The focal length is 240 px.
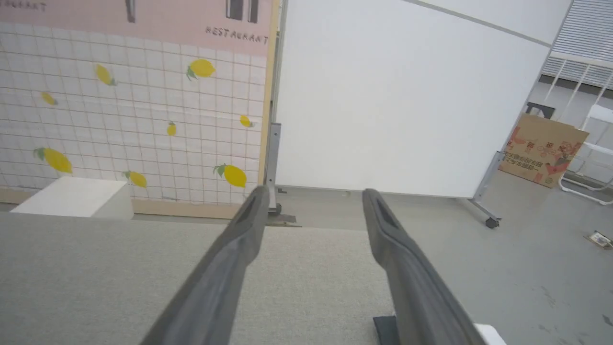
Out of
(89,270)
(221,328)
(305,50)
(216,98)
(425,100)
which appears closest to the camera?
(221,328)

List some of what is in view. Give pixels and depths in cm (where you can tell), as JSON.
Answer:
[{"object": "garment", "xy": [488, 335]}, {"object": "cardboard box", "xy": [540, 148], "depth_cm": 192.3}, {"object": "white panel", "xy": [407, 106], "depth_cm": 102.1}]

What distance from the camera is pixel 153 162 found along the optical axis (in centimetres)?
80.8

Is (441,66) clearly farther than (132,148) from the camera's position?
Yes

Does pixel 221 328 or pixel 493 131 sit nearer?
pixel 221 328

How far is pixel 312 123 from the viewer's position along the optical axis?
3.289ft

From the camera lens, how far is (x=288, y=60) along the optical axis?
0.880 meters

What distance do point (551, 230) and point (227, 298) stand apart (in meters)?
1.873

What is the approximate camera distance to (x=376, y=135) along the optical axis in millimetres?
1066

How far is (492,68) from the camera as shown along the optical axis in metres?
0.991

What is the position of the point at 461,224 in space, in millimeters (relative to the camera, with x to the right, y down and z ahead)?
(791, 266, 1201)

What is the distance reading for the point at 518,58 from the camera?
986 millimetres

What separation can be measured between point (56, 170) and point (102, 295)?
0.843 metres

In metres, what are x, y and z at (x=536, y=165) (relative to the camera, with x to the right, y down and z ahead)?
(1.965, -0.061, 1.964)

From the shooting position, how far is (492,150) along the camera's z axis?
1182mm

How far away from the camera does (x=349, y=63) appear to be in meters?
0.913

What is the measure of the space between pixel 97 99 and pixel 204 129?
32.1 centimetres

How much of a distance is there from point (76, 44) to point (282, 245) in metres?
0.809
